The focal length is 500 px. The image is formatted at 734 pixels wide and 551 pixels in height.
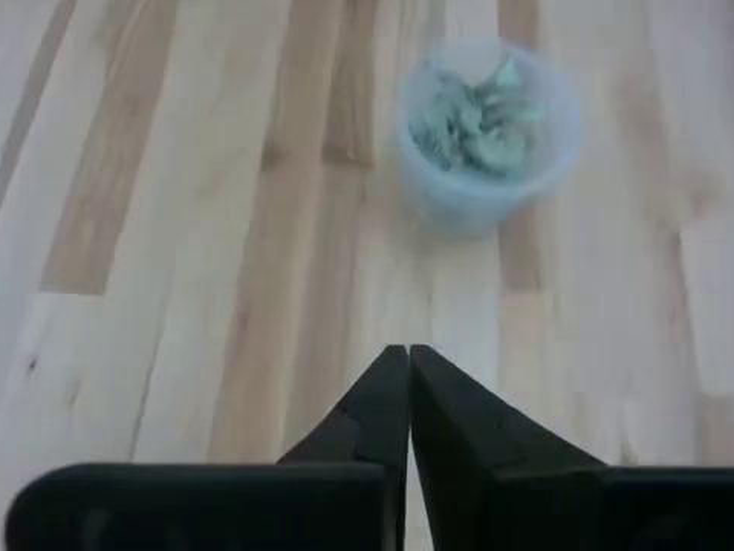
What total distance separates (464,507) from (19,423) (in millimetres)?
333

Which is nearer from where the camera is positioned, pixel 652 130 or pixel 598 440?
pixel 598 440

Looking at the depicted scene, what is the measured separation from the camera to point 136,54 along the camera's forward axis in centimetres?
39.8

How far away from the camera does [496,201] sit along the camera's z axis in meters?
0.280

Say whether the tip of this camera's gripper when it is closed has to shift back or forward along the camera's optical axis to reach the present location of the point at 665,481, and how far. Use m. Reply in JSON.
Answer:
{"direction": "back", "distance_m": 0.074}

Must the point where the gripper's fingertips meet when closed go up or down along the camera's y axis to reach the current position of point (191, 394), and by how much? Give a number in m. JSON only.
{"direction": "down", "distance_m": 0.056}

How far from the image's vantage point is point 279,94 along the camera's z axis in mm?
389

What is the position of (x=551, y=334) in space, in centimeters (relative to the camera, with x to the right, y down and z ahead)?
(12.3, 3.9, 33.2)

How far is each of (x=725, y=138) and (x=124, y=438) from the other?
484mm

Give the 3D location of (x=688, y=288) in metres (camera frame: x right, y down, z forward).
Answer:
(0.224, 0.009, 0.346)

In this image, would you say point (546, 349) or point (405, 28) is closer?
point (546, 349)

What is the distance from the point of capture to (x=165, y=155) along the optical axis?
367 millimetres

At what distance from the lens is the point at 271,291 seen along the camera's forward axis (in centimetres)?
33.6

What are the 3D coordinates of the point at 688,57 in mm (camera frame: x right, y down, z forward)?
(269, -182, 414)

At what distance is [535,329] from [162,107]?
32.2 cm

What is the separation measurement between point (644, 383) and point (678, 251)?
10.2 centimetres

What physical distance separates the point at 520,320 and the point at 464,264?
54 mm

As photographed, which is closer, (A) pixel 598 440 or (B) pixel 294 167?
(A) pixel 598 440

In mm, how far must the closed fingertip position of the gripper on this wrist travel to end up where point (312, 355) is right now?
220

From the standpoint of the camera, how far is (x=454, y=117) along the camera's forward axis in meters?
0.306

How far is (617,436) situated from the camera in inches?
12.27

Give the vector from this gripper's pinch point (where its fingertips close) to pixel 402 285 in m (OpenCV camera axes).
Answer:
(0.015, -0.012, 0.231)

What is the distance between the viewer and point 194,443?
0.990 ft

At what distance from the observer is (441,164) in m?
0.297

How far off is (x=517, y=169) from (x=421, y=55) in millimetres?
167
